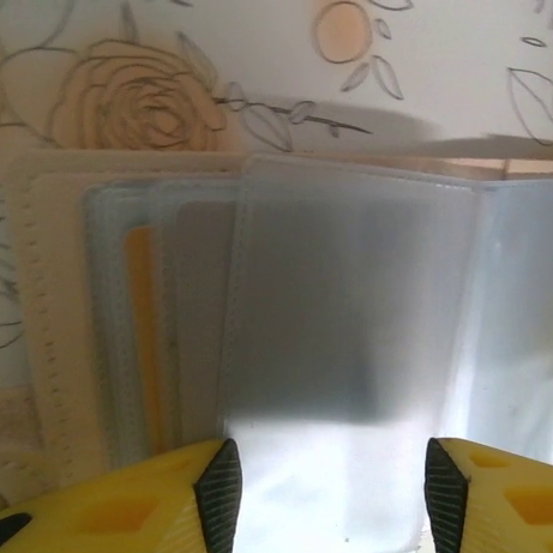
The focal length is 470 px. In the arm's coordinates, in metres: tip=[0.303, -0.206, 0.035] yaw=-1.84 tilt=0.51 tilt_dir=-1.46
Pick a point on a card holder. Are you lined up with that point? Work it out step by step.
Card holder: pixel (55, 360)
Where the gripper would land: (307, 430)
Error right in the image ≈ -0.046 m
Error up in the image ≈ 0.025 m
Image right, in the arm's axes = (cos(yaw), sin(yaw)) = (cos(-1.84), sin(-1.84)) = (-0.266, -0.964)
Image up, in the arm's axes = (-sin(yaw), cos(yaw)) = (0.964, -0.266)
Move = error right · image right + error up · image up = -0.046 · (-0.266, -0.964) + 0.025 · (0.964, -0.266) = (0.036, 0.038) m
Goal = tip + move = (0.303, -0.206) + (0.036, 0.038) = (0.339, -0.168) m
Length of the move = √(0.036² + 0.038²) = 0.052 m
Lined up (within 0.02 m)? 0.052 ≥ 0.02, so no
